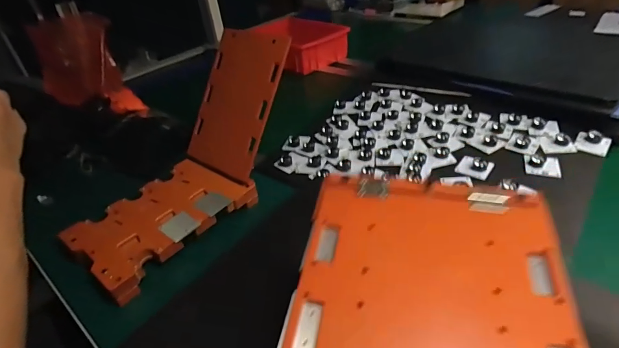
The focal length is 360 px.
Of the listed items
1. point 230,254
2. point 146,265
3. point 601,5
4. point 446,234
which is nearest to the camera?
point 446,234

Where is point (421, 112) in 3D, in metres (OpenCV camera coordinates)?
(0.221, -0.121, 0.721)

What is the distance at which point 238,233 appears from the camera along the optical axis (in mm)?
575

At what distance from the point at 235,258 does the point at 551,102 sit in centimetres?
60.5

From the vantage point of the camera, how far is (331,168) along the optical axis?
0.618 metres

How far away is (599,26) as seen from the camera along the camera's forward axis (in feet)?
3.479

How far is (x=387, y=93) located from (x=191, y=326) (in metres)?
0.583

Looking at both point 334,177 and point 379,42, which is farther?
point 379,42

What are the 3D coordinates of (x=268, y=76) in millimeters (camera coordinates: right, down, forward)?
(-63, -149, 557)

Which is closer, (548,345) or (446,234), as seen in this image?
(548,345)

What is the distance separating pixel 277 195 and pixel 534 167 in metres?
0.417

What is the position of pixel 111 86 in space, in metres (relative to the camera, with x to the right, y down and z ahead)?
(-0.464, -0.205, 0.856)

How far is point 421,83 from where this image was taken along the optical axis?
81.2 cm

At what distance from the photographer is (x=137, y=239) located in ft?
1.644

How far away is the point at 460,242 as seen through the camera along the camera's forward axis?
250 millimetres

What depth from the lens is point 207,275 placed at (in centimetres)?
51.0

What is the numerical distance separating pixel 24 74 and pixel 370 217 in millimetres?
1707

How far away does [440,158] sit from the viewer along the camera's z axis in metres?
0.605

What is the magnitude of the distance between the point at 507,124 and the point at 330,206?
50.9 centimetres

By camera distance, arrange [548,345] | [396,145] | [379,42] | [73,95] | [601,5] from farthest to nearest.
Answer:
[601,5]
[379,42]
[73,95]
[396,145]
[548,345]

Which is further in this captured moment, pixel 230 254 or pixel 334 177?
pixel 230 254

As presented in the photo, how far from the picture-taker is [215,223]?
0.543m

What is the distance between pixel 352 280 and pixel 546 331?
0.110 meters
